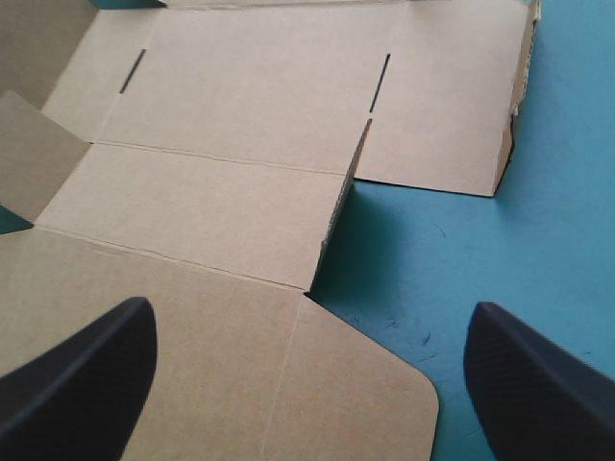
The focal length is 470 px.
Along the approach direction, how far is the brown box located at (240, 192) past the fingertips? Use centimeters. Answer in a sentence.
In the pointing direction, the distance still to close between the jaws and the brown box located at (240, 192) is 27.0 cm.

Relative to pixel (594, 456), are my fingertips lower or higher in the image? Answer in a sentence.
In the image, the fingertips appear higher than pixel (594, 456).

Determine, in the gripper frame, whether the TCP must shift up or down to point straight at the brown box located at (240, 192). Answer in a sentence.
For pointing at the brown box located at (240, 192), the required vertical shift in the end effector's frame is down.

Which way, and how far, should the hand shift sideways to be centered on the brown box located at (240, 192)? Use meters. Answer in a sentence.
Centering the tool tip on the brown box located at (240, 192) calls for a sideways translation of 0.056 m left.

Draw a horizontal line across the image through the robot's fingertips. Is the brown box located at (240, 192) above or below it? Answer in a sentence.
The brown box located at (240, 192) appears above the robot's fingertips in the image.

